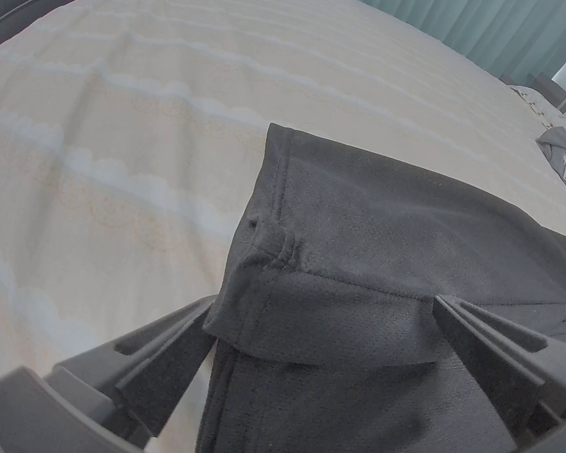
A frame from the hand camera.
Depth to the point at x=503, y=41, please.
(1) 86 in
(2) 25 in
(3) 159 in
(4) 47 in
2
Checking: how far is the point at x=428, y=41 from my camera right now?
(1) 21 in
(2) 13 in
1
What depth does the camera see the point at x=181, y=20 at?
(1) 8 in
(2) 13 in
(3) 20 in
(4) 5 in
1
Less than 2 in between the lens and the point at x=229, y=109?
(1) No
(2) Yes
1
